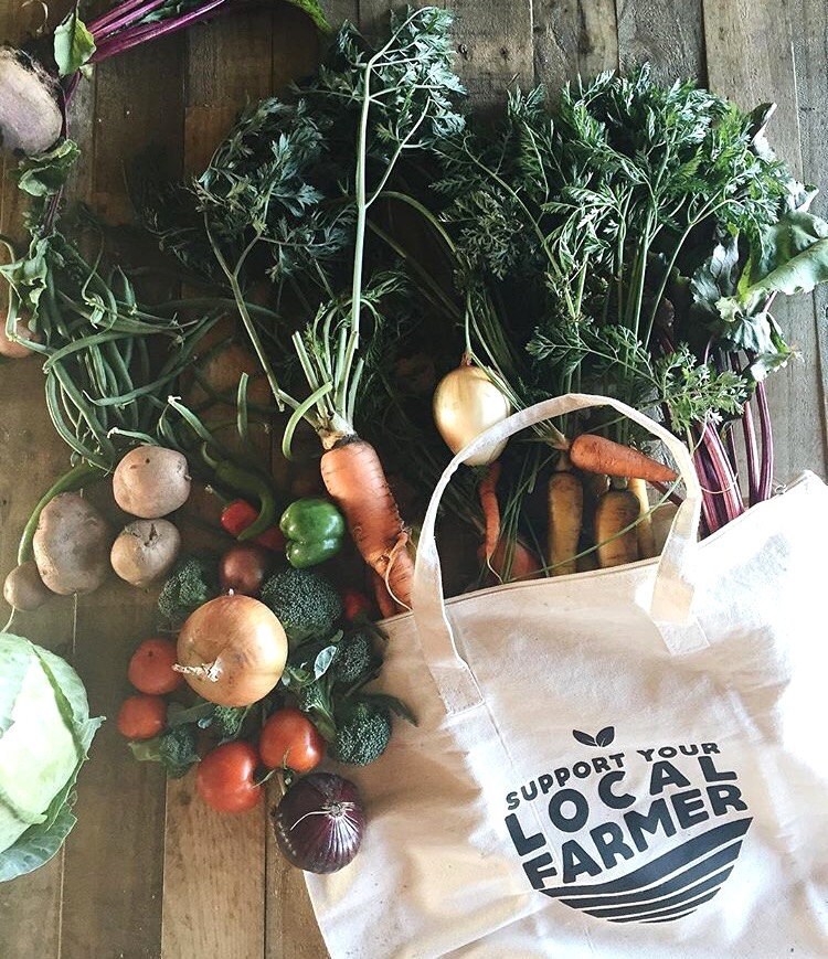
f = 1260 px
- Judging by the image, how wide do you think the orange carrot at (369, 513) is? [meters] Round it. Digits only.
= 0.04
- Could you tell me the width of the red onion at (319, 822)? [meters] Round it. Digits only.
= 0.07
- How wide is the yellow onion at (232, 650), for grasping purposes? [meters] Round it. Digits only.
= 0.08
- How wide is the brown potato at (72, 545), for grasping purposes? [meters] Round it. Digits only.
= 0.06
- How far off is the brown potato at (72, 545) from whoever took this picture? [meters] Round it. Digits only.
= 1.01
